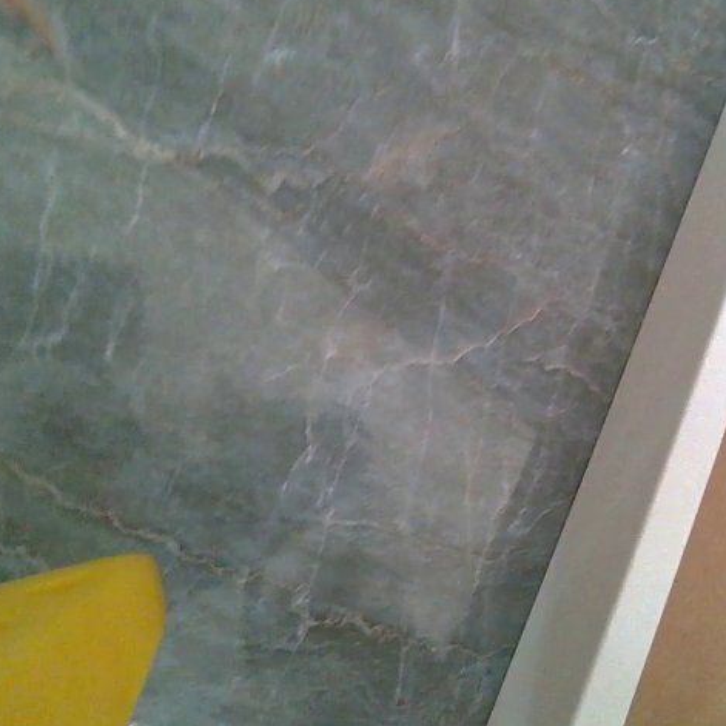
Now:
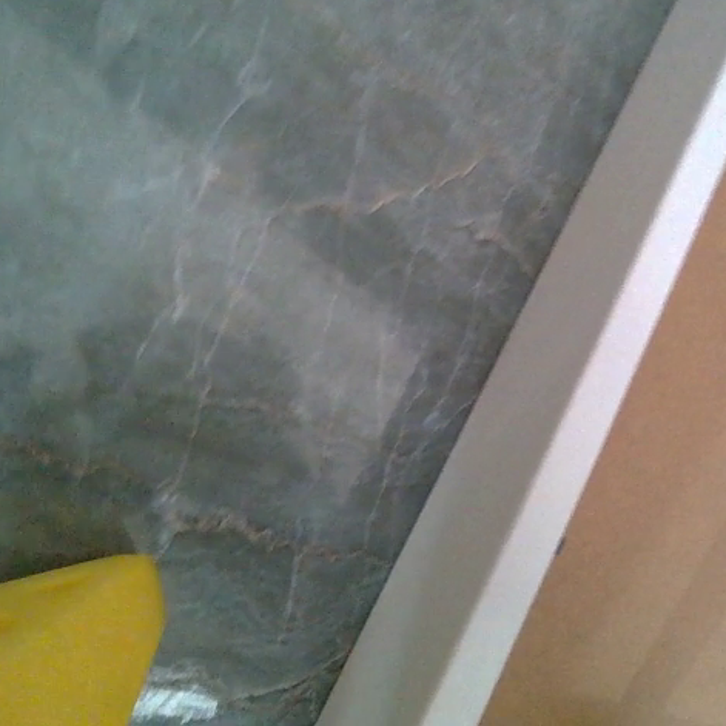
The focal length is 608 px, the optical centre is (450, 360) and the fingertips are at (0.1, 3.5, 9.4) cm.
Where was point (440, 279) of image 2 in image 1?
[514, 408]
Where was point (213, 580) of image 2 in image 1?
[337, 667]
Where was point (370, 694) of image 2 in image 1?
out of view
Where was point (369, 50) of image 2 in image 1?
[445, 240]
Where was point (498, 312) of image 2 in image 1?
[570, 428]
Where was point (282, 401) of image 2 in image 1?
[389, 519]
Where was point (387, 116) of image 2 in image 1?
[463, 286]
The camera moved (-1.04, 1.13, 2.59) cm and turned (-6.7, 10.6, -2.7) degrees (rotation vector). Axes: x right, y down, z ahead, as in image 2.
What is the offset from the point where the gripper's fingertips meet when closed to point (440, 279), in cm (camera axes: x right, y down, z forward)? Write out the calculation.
In image 1: (514, 408)
Lens distortion: small
With the camera's turn undone = (514, 408) rotated by (6.7, -10.6, 2.7) degrees = (400, 337)
Disparity in y = 337 - 279 = 58 px
Pixels from centre = 337 - 360 = -23 px
Depth = (focal length * move down - pixels from centre * move ahead) / disparity = (608 * 1.13 - (-23) * 2.59) / 58 = (687.04 - (-59.57)) / 58 = 746.61 / 58 = 12.9 cm
Right of the camera = (x - centre x) * depth / focal length = (440 - 450) * 12.9 / 608 = -0.2 cm
Down from the camera = (y - centre y) * depth / focal length = (279 - 360) * 12.9 / 608 = -1.7 cm
From the fingertips = (right, down, depth) - fingertips = (-0.2, -1.7, 12.9) - (0.1, 3.5, 9.4) = (-0.3, -5.2, 3.5) cm
Would closing now pinch that exact spot? no
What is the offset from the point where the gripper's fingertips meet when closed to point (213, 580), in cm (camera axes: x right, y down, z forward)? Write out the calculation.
In image 1: (337, 667)
Lens distortion: small
With the camera's turn undone = (337, 667) rotated by (6.7, -10.6, 2.7) degrees = (211, 588)
Disparity in y = 588 - 580 = 8 px, too small to triangulate
Estimated depth: about 10.7 cm
Right of the camera = (x - centre x) * depth / focal length = (213 - 450) * 10.7 / 608 = -4.2 cm
Down from the camera = (y - centre y) * depth / focal length = (580 - 360) * 10.7 / 608 = 3.9 cm
From the fingertips = (right, down, depth) - fingertips = (-4.2, 3.9, 10.7) - (0.1, 3.5, 9.4) = (-4.3, 0.4, 1.3) cm
Would closing now pinch that exact spot? maybe
